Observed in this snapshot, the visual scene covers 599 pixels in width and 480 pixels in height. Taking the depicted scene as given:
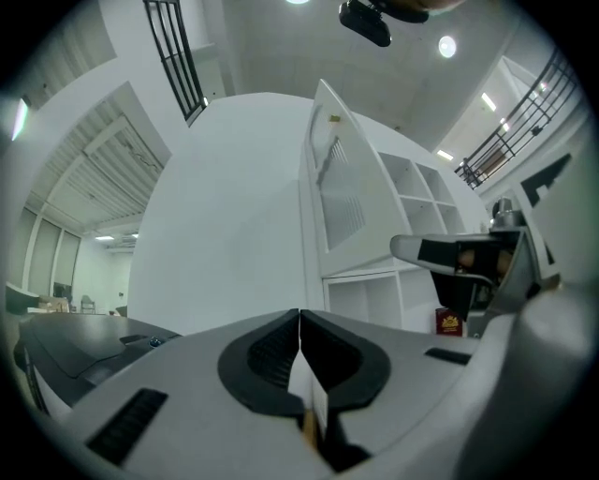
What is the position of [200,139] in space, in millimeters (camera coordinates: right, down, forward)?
(-903, -927, 991)

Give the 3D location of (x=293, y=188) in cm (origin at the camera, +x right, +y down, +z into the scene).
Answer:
(-3.1, -30.7, 83.2)

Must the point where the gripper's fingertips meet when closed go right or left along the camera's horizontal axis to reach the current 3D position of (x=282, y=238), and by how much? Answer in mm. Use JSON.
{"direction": "left", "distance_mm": 91}

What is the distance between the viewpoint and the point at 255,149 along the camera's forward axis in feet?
3.09

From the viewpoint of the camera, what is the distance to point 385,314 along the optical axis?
0.48 meters

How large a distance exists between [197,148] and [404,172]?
161.9 centimetres

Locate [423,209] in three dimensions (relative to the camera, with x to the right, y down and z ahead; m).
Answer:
(0.719, -0.172, 0.649)

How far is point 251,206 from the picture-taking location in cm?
76.7

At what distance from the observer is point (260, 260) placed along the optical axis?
2.203 feet

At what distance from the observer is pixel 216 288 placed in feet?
1.98

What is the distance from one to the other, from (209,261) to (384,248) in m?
0.75

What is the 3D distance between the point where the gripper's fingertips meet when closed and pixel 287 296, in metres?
0.56

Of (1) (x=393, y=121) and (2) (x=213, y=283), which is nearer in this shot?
(2) (x=213, y=283)

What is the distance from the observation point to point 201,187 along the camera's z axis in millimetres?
793

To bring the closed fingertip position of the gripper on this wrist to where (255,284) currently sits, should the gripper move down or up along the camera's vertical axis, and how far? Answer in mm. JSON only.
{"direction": "down", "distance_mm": 158}

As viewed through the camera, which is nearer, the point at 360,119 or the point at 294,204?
the point at 294,204

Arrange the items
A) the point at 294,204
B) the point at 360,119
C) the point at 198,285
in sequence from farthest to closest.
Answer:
the point at 360,119, the point at 294,204, the point at 198,285

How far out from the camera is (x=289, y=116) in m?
1.17

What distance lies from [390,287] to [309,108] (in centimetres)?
189.3

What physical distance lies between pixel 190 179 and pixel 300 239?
89.3cm

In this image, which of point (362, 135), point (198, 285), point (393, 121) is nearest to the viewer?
point (362, 135)

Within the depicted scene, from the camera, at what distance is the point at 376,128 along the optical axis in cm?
126.6

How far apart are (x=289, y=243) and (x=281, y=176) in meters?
0.45

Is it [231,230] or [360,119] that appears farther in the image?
[360,119]

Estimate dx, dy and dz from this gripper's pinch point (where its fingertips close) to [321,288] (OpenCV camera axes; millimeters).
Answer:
(62, 95, 301)

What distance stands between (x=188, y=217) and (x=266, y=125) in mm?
1059

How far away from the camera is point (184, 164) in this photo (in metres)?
0.87
